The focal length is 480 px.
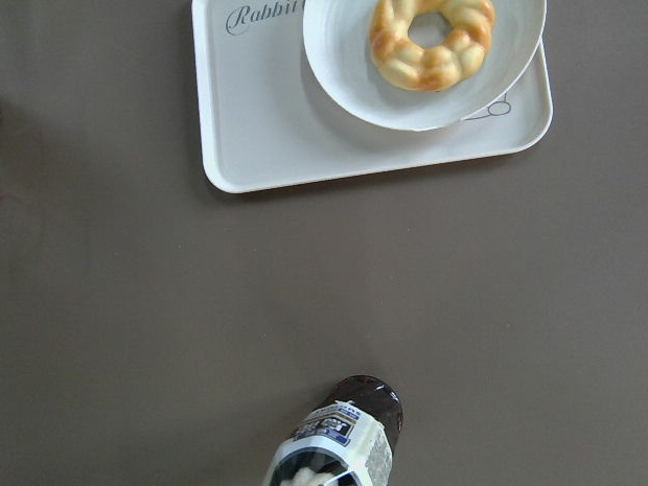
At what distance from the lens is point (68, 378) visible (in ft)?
1.584

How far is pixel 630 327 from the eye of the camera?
37.1cm

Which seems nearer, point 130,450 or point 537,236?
point 537,236

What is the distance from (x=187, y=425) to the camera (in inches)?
17.68

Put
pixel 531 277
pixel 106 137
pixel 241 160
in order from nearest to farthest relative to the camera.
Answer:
pixel 531 277 → pixel 241 160 → pixel 106 137

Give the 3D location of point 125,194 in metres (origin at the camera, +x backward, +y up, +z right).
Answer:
(-0.483, 0.048, -0.198)

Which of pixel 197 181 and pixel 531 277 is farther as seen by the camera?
pixel 197 181

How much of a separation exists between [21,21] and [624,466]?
0.719 meters

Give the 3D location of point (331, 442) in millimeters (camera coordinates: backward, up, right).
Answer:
(-253, -104, 4)

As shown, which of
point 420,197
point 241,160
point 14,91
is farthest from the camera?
point 14,91

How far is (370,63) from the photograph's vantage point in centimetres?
43.0

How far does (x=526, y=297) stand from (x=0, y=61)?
1.952 feet

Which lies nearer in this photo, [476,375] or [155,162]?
[476,375]

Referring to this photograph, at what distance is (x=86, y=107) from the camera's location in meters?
0.503

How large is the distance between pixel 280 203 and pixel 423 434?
0.770 feet

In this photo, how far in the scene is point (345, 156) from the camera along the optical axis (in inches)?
17.02

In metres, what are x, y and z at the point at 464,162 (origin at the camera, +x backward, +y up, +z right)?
(-0.409, 0.068, 0.119)

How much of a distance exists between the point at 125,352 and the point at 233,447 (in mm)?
139

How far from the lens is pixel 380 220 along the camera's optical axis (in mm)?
422

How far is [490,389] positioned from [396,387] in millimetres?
76

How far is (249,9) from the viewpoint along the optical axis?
1.529ft

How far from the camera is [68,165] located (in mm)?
502

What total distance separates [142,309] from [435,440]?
11.55 inches
